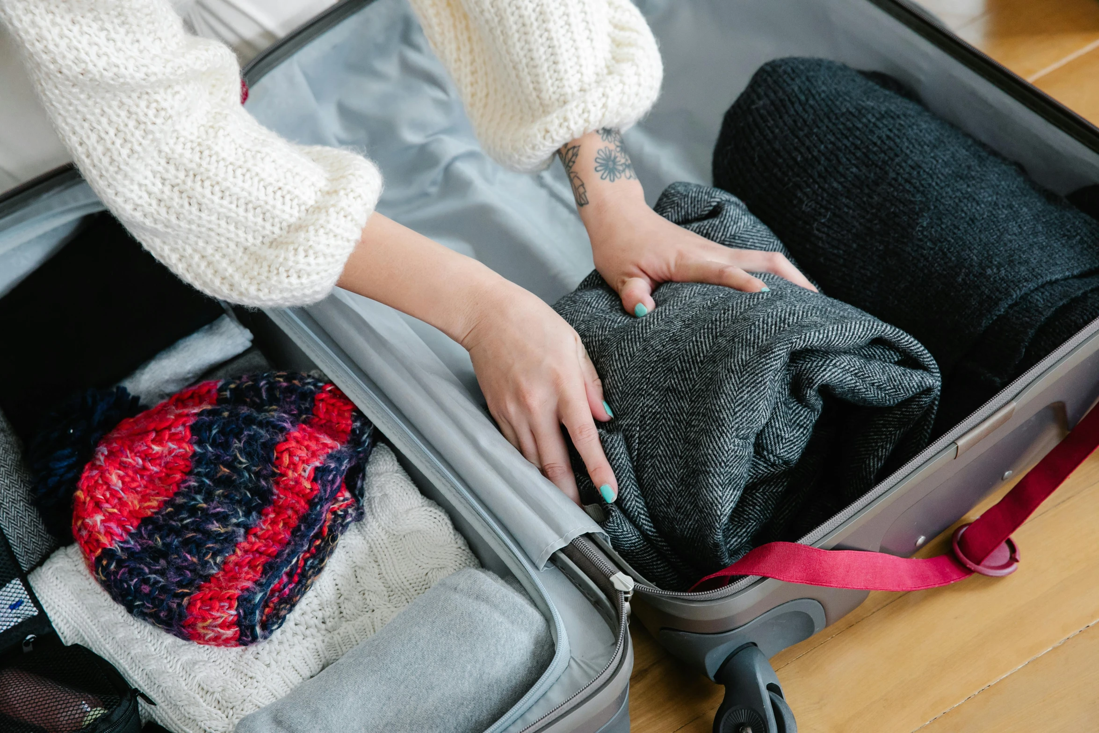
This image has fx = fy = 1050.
1. Planning a pinch grasp: is the folded dark gray clothing at (742,404) narrower than the 20cm finger gap? Answer in JSON.
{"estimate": false}
2. The red and navy knit hat at (223,502): how wide in centimetres? Answer in JSON.
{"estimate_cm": 21.9}
3. What distance separates the folded dark gray clothing at (742,404) from the camera in centimetres? Answer in JSON.
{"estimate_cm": 65.9}
